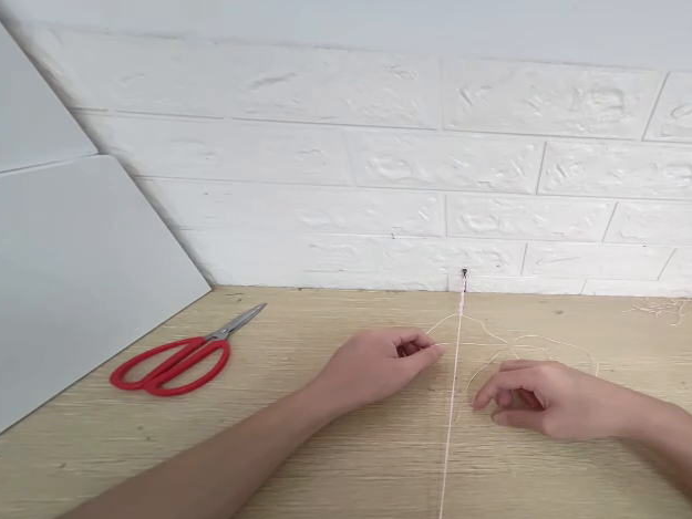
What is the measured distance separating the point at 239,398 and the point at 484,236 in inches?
13.53

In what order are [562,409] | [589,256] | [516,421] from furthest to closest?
[589,256] > [516,421] > [562,409]

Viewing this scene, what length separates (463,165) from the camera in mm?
366

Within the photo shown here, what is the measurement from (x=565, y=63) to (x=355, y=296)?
421mm

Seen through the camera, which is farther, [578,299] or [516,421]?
[578,299]

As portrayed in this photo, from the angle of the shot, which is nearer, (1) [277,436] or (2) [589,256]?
(1) [277,436]

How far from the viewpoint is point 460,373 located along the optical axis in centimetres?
34.4

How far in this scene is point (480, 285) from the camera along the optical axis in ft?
1.548

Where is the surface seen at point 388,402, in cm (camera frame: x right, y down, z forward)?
(3.5, 18.2, 33.4)

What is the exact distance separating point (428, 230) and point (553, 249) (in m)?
0.162

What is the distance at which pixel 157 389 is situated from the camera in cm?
43.0

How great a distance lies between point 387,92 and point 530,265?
0.289 metres

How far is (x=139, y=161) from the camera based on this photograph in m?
0.490

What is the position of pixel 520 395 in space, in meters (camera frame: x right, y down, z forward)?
(0.159, 0.176, 0.295)

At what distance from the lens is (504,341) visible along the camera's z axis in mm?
368

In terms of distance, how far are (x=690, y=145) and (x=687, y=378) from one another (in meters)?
0.330

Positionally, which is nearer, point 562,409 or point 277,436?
point 562,409

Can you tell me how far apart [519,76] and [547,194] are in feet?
0.467

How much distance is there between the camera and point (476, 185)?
37.5 cm

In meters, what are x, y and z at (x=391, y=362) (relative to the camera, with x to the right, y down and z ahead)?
(0.036, 0.121, 0.314)

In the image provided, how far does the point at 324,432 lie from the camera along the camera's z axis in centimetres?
32.7

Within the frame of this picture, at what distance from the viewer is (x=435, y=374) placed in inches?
13.86

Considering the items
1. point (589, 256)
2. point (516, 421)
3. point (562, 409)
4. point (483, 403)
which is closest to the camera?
point (562, 409)
